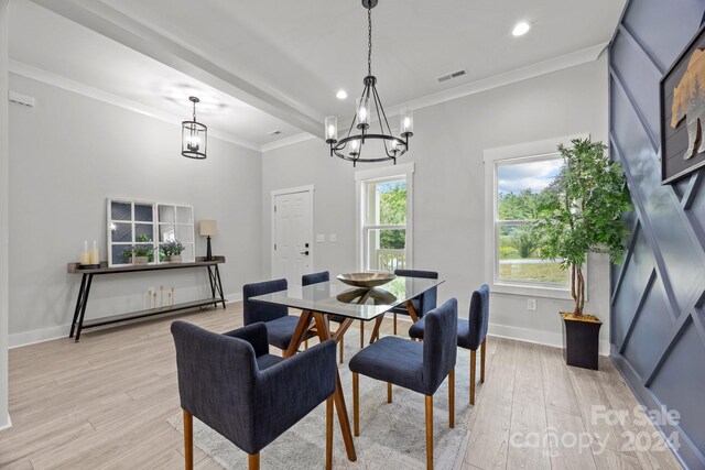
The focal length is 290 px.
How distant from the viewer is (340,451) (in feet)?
5.31

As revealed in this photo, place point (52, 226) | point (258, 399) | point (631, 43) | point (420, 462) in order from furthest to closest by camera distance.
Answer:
1. point (52, 226)
2. point (631, 43)
3. point (420, 462)
4. point (258, 399)

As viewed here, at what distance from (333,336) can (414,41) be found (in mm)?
2751

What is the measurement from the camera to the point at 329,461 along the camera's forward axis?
1.46 metres

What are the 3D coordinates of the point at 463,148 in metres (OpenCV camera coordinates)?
(1.37, -1.08, 3.64)

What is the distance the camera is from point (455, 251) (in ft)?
12.2

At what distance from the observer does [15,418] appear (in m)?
1.92

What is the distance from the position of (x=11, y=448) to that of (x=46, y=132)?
3.37 m

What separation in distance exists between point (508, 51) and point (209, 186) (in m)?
4.68

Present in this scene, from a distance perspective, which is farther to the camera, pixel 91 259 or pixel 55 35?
pixel 91 259

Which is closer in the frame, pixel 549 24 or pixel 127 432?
pixel 127 432

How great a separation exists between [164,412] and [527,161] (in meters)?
4.07

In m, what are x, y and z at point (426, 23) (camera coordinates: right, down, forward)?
(0.65, -1.85, 2.57)

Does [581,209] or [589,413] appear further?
[581,209]

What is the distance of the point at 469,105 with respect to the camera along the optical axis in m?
3.61

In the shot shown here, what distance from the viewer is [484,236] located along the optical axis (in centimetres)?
349

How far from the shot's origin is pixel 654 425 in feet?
5.89

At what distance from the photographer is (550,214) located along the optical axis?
9.30 feet

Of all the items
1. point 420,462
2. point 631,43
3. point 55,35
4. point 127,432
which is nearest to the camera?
point 420,462

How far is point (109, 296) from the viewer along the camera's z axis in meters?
3.90

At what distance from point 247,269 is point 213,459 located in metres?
4.37

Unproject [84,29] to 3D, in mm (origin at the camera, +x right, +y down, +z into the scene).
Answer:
(-2404, -1846, 2635)

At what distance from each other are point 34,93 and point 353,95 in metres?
3.62
